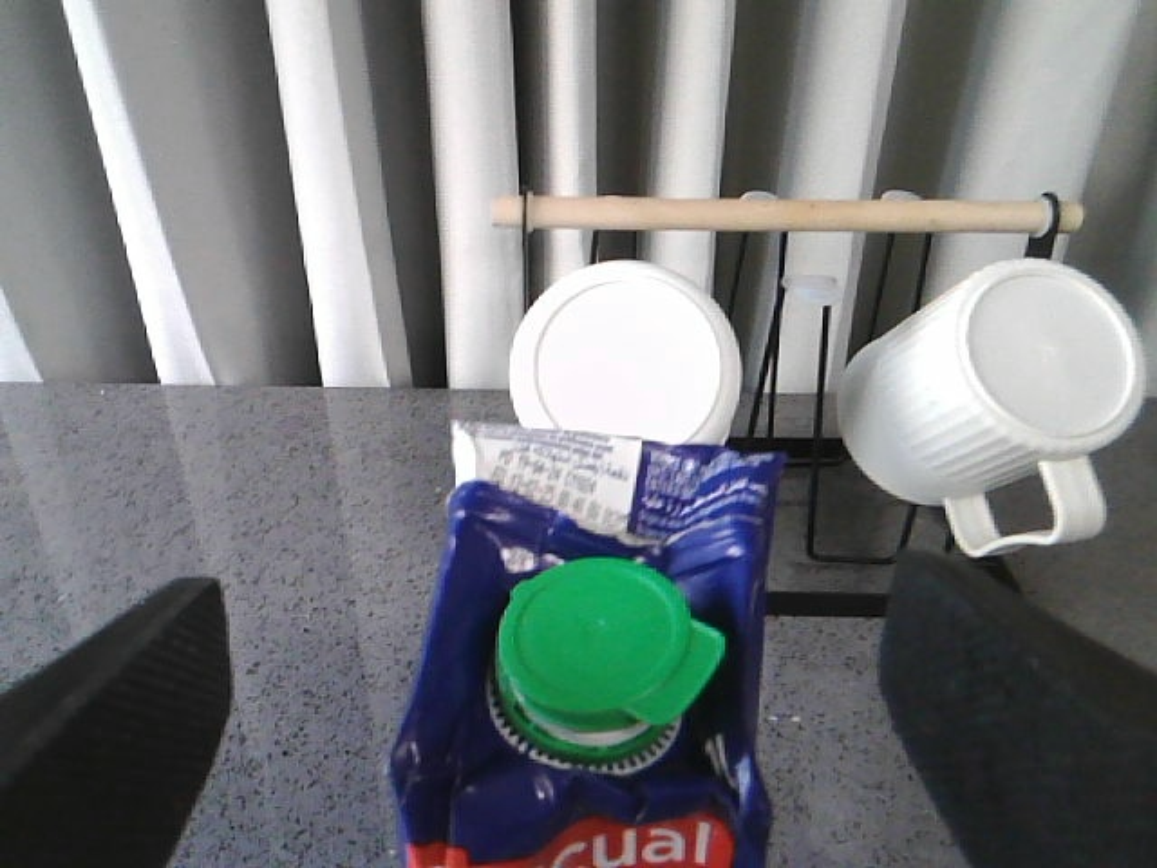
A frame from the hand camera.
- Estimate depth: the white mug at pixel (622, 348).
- It's 32.8 cm away.
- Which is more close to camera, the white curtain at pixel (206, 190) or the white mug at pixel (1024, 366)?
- The white mug sits closer.
